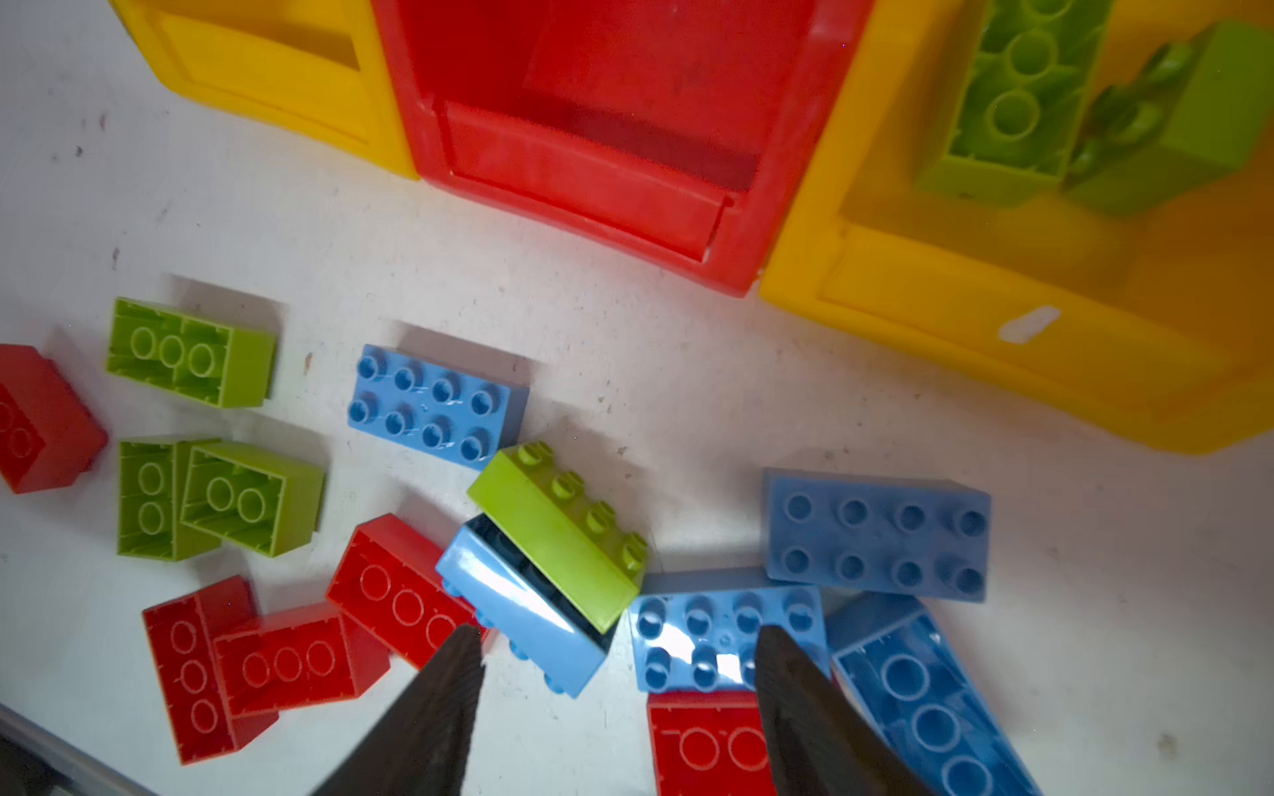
Q: If the blue lego at 484,568 is tapped gently on its left side as the camera sees it, so it shifts a bit, are the studs-up blue brick at 873,534 and the blue lego at 484,568 closer together or further apart afterwards?
a: closer together
b: further apart
A: a: closer together
Q: To help a person at the camera spot the blue lego at 484,568, should I tell them it's right or left of the studs-up blue brick at 873,534?
a: left
b: right
A: a: left
